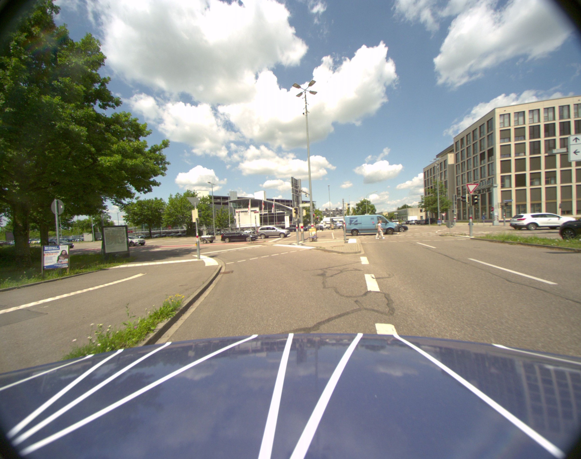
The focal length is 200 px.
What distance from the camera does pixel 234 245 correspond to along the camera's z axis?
2321cm

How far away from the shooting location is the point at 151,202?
53965mm

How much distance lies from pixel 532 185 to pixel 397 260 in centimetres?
6522

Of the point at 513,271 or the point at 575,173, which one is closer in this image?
the point at 513,271

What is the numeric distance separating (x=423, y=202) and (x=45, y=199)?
64705 millimetres

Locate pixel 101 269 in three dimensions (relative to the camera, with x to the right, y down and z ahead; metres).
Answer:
(-9.03, 1.78, 9.69)

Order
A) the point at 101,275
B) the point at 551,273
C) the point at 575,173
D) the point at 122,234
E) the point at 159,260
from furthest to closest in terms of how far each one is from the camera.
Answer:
the point at 575,173, the point at 122,234, the point at 159,260, the point at 101,275, the point at 551,273

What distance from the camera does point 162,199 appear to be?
57.8 meters

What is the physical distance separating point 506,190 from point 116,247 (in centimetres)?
7194

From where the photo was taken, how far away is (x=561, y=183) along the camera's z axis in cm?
4544

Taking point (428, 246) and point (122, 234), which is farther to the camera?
point (122, 234)

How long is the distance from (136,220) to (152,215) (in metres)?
5.47

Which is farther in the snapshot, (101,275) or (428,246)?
(428,246)

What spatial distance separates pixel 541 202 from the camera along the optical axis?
46.5 meters

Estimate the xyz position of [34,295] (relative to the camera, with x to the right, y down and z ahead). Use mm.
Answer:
(-7363, 1839, 5849)

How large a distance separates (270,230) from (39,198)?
68.7ft

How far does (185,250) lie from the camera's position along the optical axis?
834 inches

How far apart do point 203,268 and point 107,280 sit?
3465 millimetres

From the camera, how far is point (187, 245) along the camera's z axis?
1095 inches

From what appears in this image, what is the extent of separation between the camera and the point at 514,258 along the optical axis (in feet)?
24.5

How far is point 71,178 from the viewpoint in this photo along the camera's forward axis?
10.5 meters

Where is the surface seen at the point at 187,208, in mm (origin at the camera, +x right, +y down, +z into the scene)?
(-27301, -6144, 53205)

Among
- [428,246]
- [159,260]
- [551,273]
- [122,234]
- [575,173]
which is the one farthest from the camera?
[575,173]
